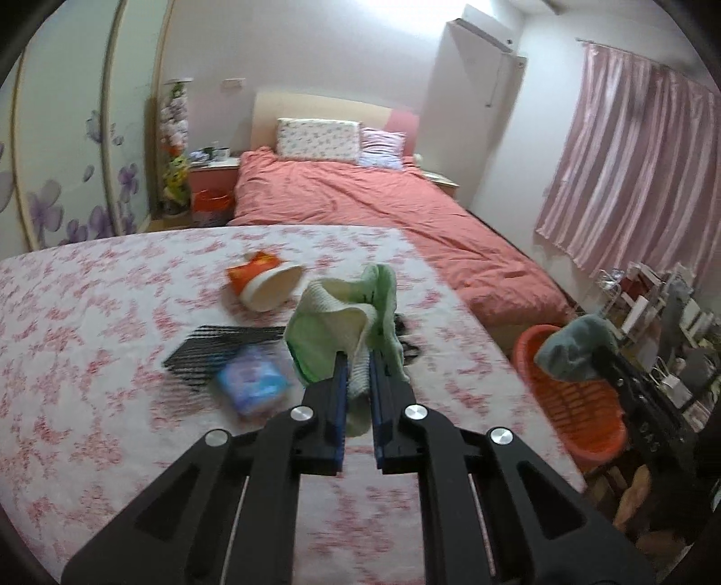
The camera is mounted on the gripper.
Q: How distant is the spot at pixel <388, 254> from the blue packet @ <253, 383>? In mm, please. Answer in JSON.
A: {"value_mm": 335}
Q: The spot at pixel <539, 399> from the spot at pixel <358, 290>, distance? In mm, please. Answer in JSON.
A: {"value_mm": 560}
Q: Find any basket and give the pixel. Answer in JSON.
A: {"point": [577, 414]}
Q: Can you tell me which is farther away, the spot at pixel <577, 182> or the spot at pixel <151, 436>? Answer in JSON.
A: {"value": "spot at pixel <577, 182>"}
